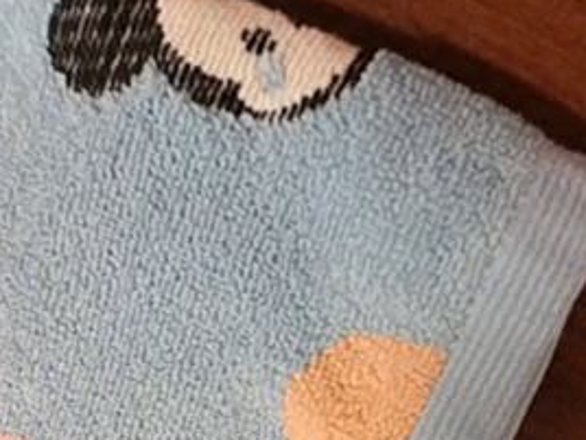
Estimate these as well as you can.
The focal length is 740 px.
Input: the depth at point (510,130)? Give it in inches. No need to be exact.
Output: ~4 inches
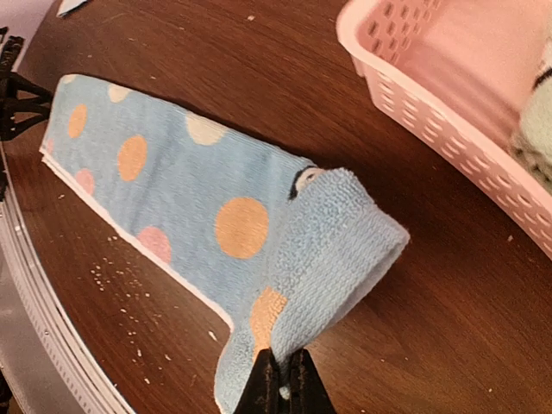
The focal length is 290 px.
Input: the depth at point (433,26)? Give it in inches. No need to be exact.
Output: ~6 inches
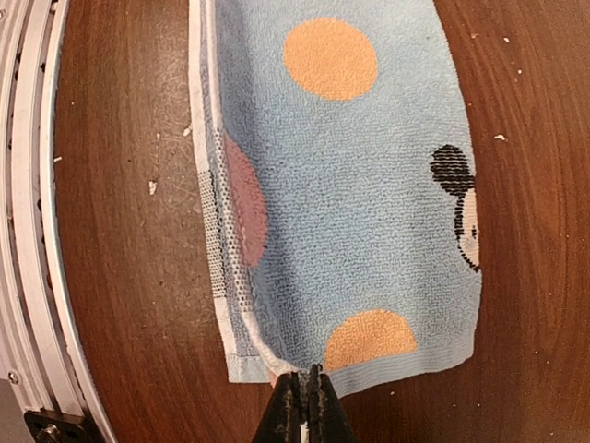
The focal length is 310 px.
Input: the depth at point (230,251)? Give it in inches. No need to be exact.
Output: ~5 inches
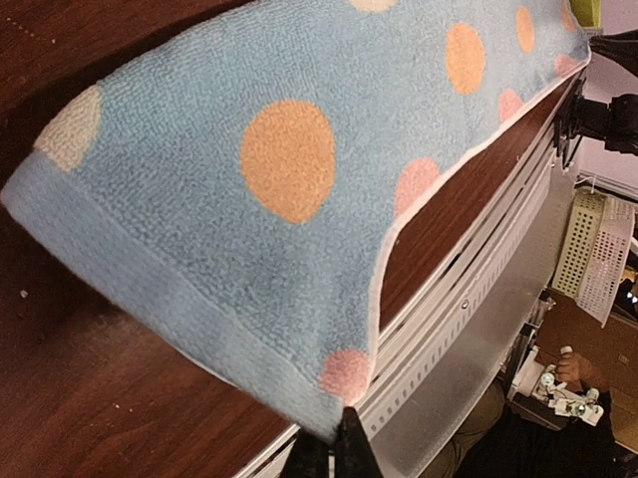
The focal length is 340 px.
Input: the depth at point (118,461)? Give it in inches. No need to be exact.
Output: ~5 inches
